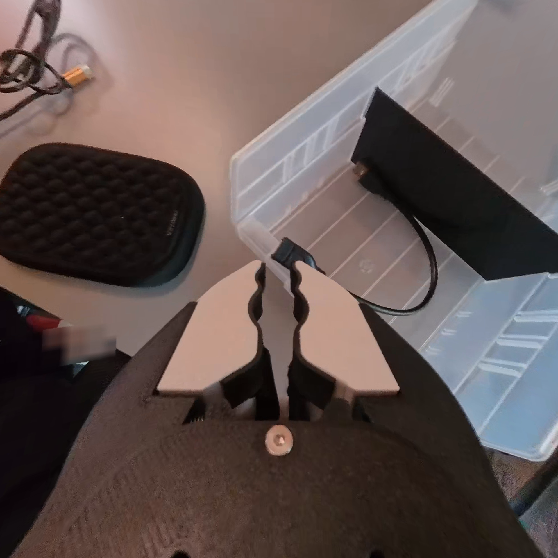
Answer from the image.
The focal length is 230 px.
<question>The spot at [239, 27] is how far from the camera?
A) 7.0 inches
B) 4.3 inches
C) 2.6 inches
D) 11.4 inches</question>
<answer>D</answer>
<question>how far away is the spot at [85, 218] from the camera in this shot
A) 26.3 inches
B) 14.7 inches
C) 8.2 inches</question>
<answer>C</answer>
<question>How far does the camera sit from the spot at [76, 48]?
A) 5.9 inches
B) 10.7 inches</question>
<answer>B</answer>
